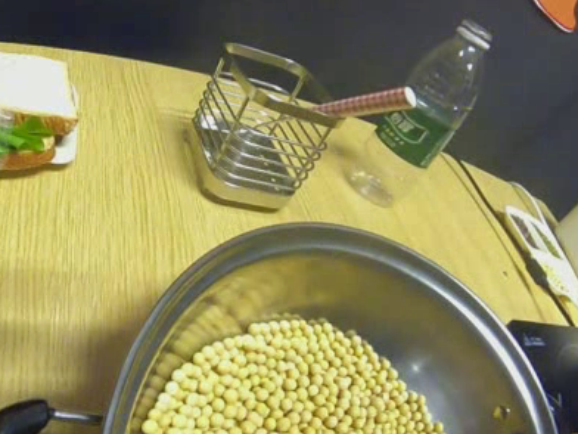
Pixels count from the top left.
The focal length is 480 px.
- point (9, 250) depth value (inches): 8
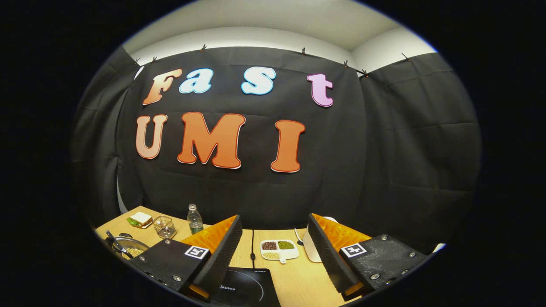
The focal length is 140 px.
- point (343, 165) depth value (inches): 29
